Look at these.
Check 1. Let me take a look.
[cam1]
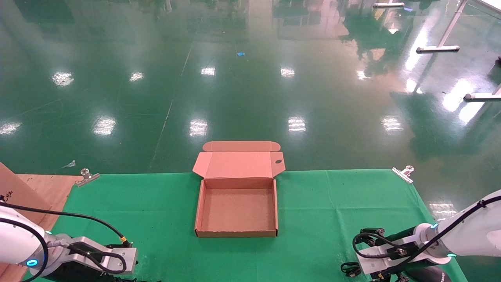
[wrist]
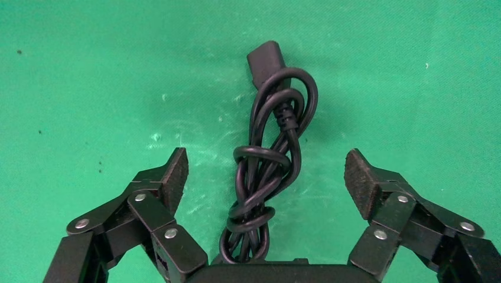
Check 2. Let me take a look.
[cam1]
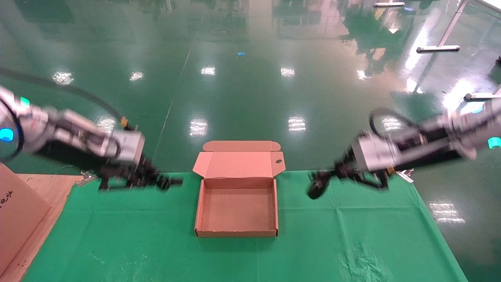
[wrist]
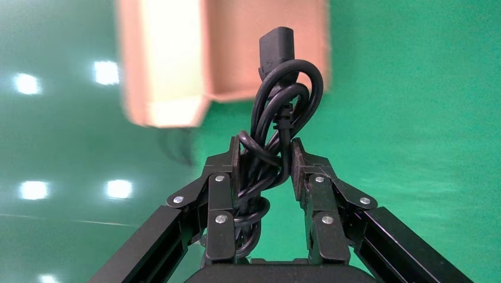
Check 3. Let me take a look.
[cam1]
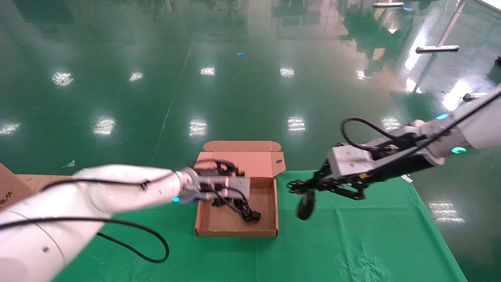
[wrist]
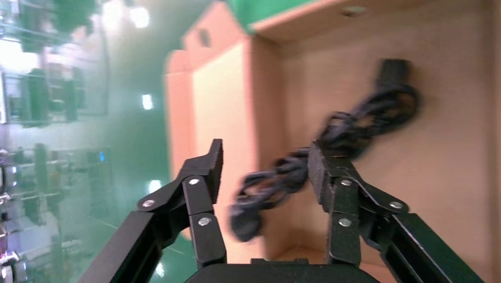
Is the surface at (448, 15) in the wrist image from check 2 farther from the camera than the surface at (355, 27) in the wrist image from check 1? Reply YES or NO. YES
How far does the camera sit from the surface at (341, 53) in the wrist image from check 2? 15.3 inches
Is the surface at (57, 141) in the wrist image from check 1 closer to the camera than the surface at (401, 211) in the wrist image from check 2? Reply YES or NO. YES
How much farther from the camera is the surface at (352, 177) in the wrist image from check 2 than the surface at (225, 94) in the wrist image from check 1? 8.2 inches
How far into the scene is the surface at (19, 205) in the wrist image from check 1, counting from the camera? 8.1 inches
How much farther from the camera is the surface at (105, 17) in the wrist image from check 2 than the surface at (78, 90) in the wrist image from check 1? 12.7 inches
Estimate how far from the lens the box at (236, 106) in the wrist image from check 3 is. 12.7 inches
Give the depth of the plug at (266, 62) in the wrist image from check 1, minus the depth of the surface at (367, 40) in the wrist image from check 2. -8.2 inches
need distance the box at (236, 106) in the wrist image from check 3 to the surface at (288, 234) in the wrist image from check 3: 6.5 inches
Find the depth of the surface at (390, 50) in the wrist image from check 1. 7.3 inches
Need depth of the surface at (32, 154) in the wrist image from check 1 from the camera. 7.8 inches
